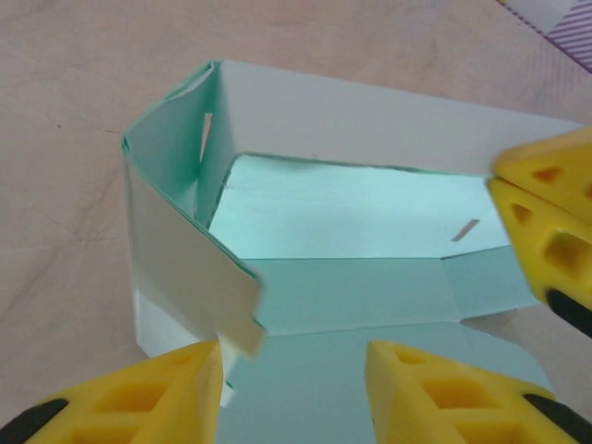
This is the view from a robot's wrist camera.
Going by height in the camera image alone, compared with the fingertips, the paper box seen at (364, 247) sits higher.
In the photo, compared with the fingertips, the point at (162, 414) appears lower.
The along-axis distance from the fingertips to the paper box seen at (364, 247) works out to 10 centimeters.
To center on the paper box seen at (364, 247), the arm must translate right.
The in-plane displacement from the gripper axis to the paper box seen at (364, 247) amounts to 4 centimeters to the right and 2 centimeters down.
